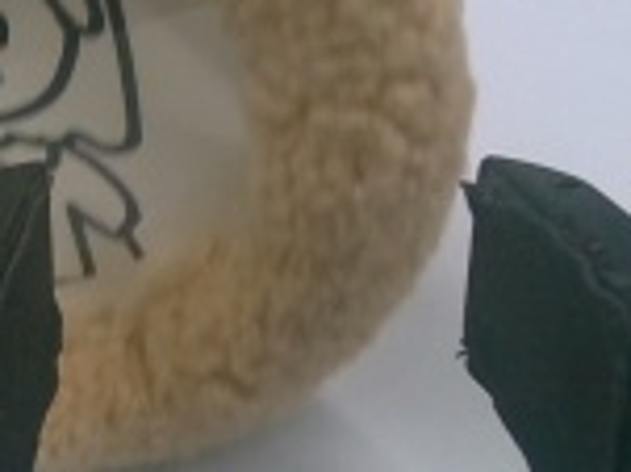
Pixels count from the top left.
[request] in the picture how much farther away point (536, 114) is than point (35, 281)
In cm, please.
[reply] 13.5
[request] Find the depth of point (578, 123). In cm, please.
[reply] 22.1
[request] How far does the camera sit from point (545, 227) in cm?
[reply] 8.8
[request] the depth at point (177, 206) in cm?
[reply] 13.8
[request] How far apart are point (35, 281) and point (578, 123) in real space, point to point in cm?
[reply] 16.4
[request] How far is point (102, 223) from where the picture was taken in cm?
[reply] 14.0
